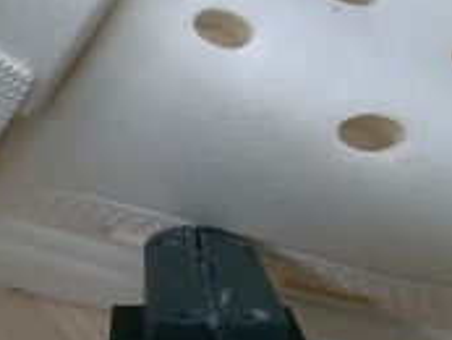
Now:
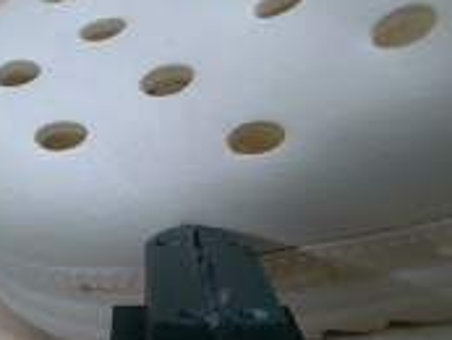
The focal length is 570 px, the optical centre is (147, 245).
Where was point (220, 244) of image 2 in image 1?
on the gripper
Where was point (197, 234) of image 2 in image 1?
moved
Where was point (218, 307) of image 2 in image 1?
on the gripper
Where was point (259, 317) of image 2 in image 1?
on the gripper
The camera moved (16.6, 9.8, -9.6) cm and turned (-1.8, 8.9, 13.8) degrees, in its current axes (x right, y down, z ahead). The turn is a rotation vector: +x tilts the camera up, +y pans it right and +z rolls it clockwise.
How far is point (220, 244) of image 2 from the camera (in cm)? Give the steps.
In image 1: it moves with the camera, so can't triangulate
Depth by eye ≈ 9.7 cm
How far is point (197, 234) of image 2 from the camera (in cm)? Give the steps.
In image 1: it moved, so can't triangulate
Depth by eye ≈ 10.5 cm
